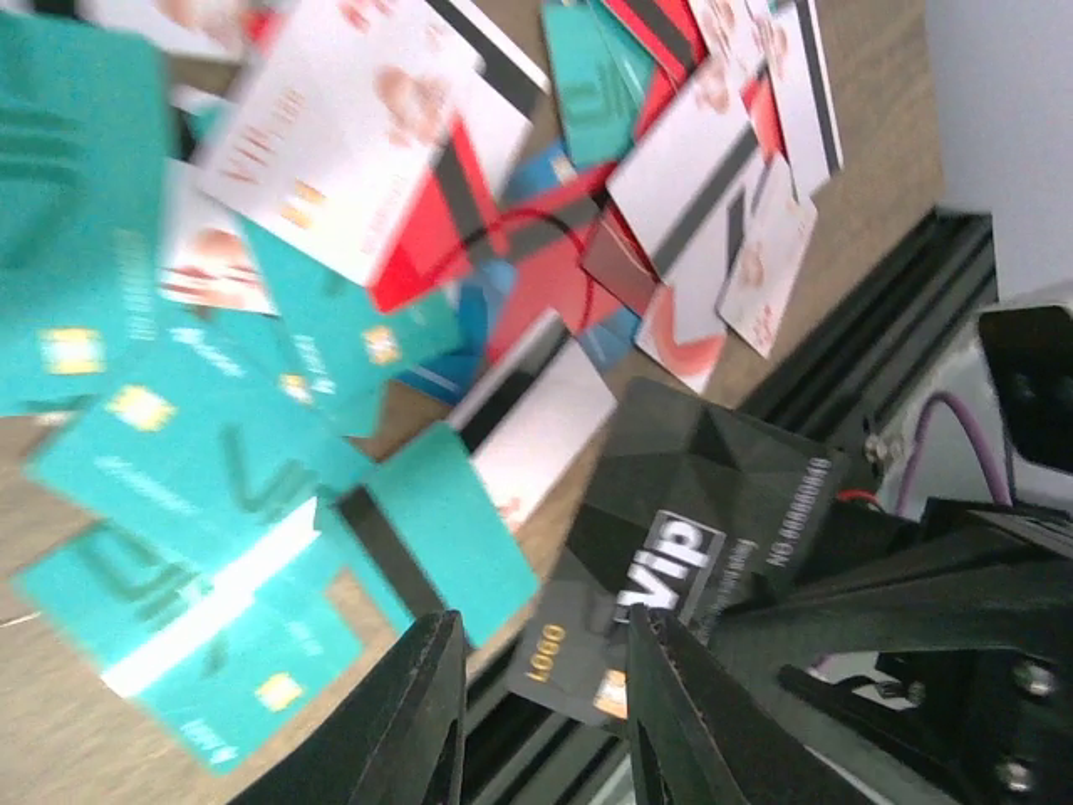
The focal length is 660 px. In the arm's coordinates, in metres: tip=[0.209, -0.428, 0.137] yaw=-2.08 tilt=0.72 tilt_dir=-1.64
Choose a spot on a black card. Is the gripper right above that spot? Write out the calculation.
Black card: at (713, 545)
Where the gripper would land: (281, 476)
Error right in the picture ≈ 0.067 m
Error up in the picture ≈ -0.007 m
Picture right, in the arm's axes = (cos(yaw), sin(yaw)) = (cos(-2.08), sin(-2.08)) = (-0.487, -0.873)
Picture up, in the arm's axes = (-sin(yaw), cos(yaw)) = (0.873, -0.487)
Move = error right × picture right + error up × picture up = 0.067 × (-0.487, -0.873) + (-0.007) × (0.873, -0.487) = (-0.039, -0.055) m
Goal = tip + move = (0.209, -0.428) + (-0.039, -0.055) = (0.170, -0.483) m
Length of the move = √((-0.039)² + (-0.055)²) = 0.067 m
Lined up (within 0.02 m)? 0.067 ≥ 0.02, so no
